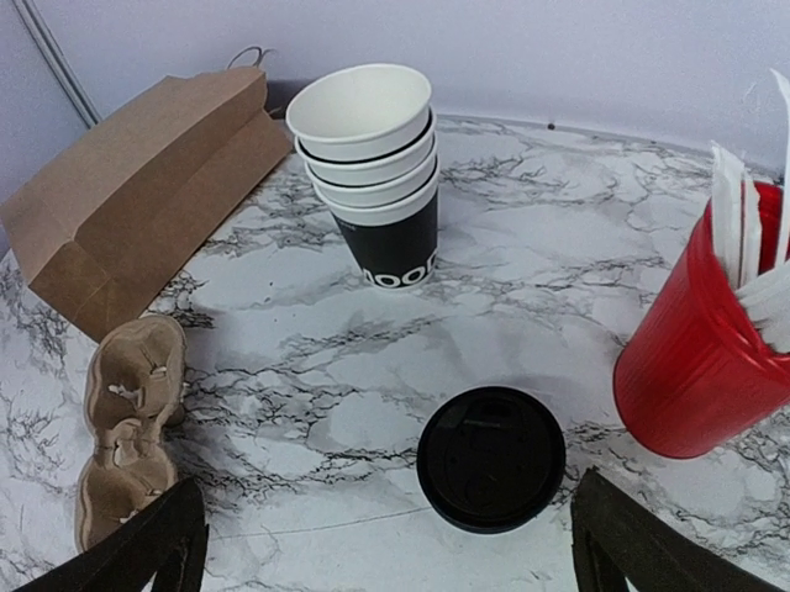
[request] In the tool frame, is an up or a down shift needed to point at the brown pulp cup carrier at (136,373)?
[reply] To aim directly at the brown pulp cup carrier at (136,373), the end effector must shift, in its own frame, down.
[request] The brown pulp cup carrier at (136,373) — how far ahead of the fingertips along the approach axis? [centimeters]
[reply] 21 cm forward.
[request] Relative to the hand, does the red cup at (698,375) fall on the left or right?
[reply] That's right.
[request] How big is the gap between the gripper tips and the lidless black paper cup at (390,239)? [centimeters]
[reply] The fingertips are 21 cm from the lidless black paper cup at (390,239).
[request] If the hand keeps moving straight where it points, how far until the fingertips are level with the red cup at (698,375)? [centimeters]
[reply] That'd be 7 cm.
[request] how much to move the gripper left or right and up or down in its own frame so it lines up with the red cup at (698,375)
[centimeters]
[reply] The in-plane displacement from the gripper axis to the red cup at (698,375) amounts to 15 cm right and 2 cm down.
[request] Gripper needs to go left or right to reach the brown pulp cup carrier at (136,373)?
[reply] Left, no doubt.
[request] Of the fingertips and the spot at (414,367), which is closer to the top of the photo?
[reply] The spot at (414,367) is nearer the top of the photo than the fingertips.
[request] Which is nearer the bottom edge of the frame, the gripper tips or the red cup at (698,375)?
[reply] The gripper tips are closer to the bottom edge than the red cup at (698,375).
